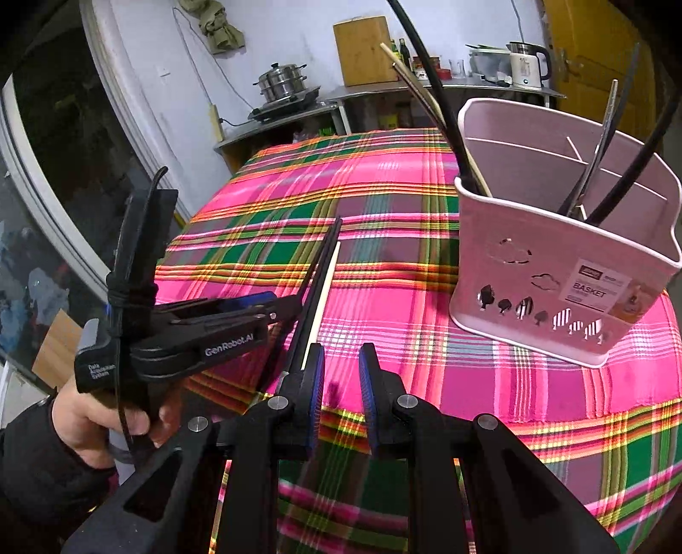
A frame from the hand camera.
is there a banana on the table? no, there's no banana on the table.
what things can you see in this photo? there's a basket with sticks in it, more sticks on a plaid tablecloth, a hand holding a black gripper, and a pot, a cutting board and a kettle in the background.
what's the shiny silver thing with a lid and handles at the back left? a metal cooking pot
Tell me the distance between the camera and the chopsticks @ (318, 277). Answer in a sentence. The z-distance from the camera to the chopsticks @ (318, 277) is 24.8 cm.
